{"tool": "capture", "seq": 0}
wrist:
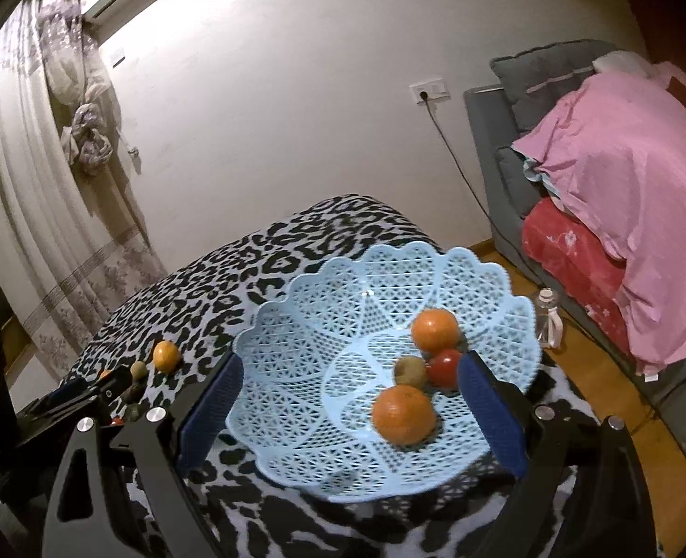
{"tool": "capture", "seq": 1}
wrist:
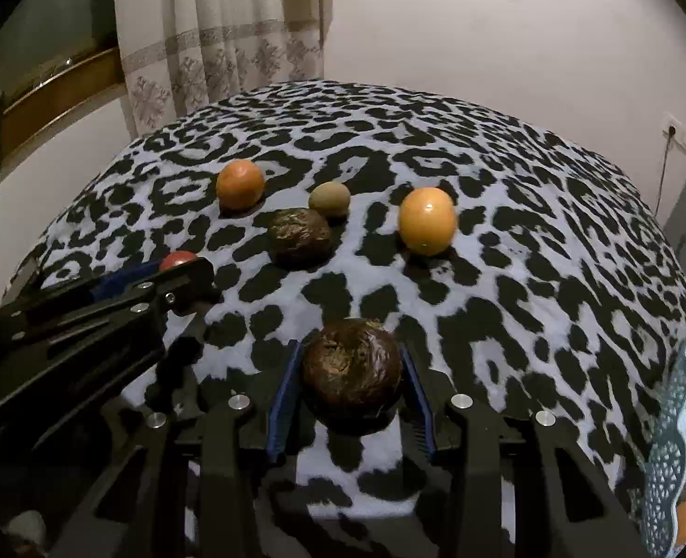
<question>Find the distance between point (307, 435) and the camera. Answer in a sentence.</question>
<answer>The camera is separated from point (307, 435) by 11.1 cm.</answer>
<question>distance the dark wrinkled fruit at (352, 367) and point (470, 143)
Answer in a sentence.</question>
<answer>distance from the dark wrinkled fruit at (352, 367) to point (470, 143) is roughly 28.8 cm</answer>
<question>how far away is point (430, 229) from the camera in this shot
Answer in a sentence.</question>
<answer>From the look of it, point (430, 229) is 15.5 cm from the camera.</answer>
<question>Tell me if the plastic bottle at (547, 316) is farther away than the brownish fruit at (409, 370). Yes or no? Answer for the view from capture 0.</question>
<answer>Yes</answer>
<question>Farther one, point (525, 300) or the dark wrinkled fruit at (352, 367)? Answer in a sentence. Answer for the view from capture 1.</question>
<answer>Between point (525, 300) and the dark wrinkled fruit at (352, 367), the one lying at greater depth is point (525, 300).</answer>
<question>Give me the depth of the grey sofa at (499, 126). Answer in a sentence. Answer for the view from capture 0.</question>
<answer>The camera is separated from the grey sofa at (499, 126) by 102.7 cm.</answer>
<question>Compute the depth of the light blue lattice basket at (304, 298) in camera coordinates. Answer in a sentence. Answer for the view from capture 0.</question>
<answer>From the look of it, the light blue lattice basket at (304, 298) is 26.8 cm from the camera.</answer>
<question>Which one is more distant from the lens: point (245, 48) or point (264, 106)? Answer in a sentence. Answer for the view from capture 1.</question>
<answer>Out of point (245, 48) and point (264, 106), the one further from the camera is point (245, 48).</answer>
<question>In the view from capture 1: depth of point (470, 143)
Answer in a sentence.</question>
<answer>The scene depth at point (470, 143) is 27.2 cm.</answer>
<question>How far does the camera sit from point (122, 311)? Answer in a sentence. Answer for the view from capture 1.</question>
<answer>In camera coordinates, point (122, 311) has a depth of 7.3 cm.</answer>
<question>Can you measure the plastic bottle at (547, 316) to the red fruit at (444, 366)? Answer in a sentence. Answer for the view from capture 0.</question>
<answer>From the plastic bottle at (547, 316) to the red fruit at (444, 366) it is 88.1 cm.</answer>
